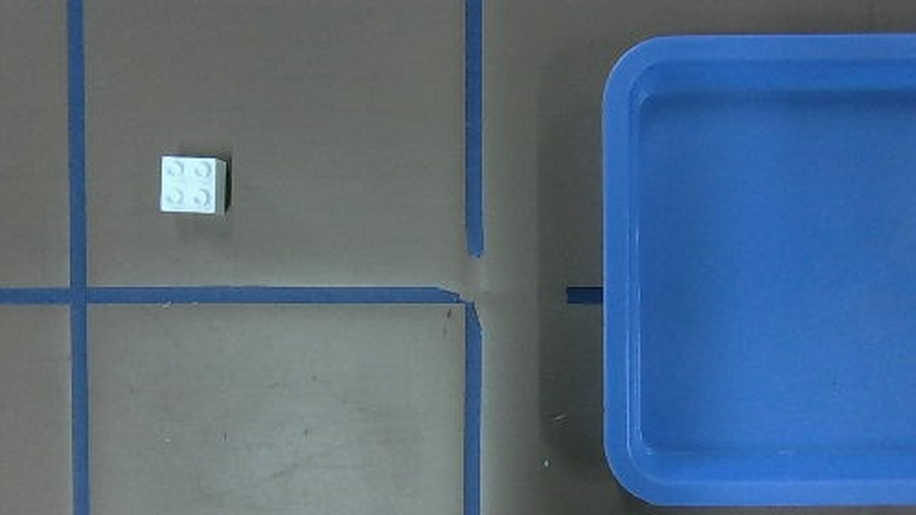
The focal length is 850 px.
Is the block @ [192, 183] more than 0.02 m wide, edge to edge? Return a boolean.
true
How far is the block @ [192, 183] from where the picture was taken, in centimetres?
Estimated at 50.5 cm.
